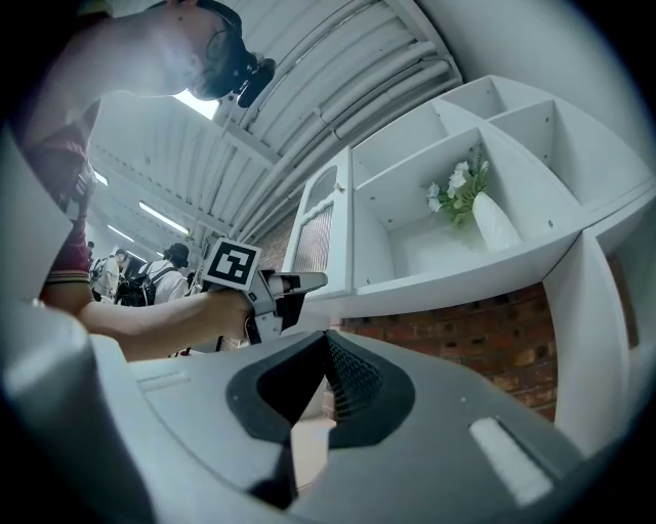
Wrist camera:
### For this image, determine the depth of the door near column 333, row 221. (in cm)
41.4

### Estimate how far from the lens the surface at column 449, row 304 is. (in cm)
35.9

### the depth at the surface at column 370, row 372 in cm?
6.4

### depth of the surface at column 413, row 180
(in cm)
39.3

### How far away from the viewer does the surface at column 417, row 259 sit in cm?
47.6

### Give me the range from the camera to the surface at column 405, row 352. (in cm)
7.4

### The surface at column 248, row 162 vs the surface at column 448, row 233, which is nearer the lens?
surface at column 448, row 233

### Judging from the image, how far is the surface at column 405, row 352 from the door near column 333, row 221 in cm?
37.4

